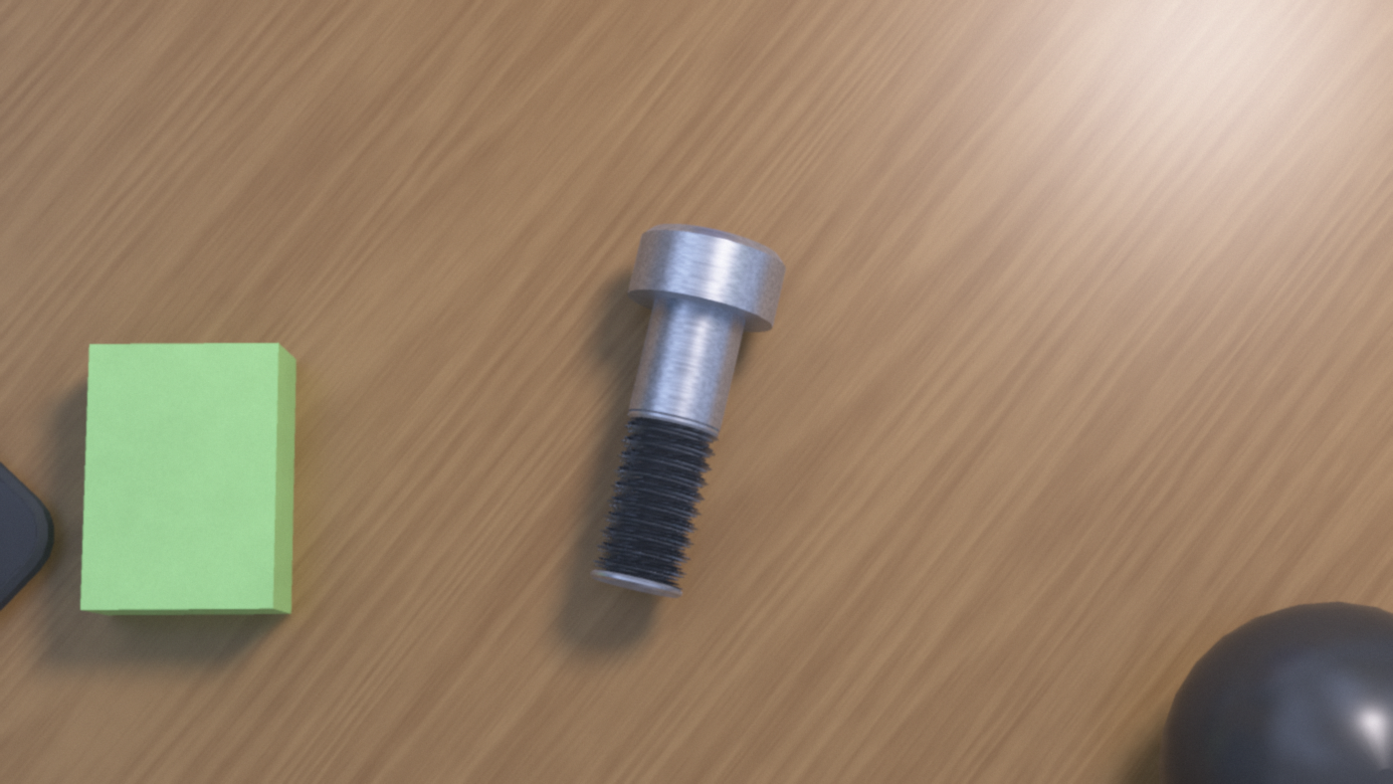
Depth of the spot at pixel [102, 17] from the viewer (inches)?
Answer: 19.4 in.
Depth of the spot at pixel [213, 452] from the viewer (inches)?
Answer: 18.0 in.
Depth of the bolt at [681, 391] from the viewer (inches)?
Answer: 17.9 in.
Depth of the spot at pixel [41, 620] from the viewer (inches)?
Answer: 18.6 in.
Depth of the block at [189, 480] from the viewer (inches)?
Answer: 18.0 in.
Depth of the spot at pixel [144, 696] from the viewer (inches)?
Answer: 18.5 in.
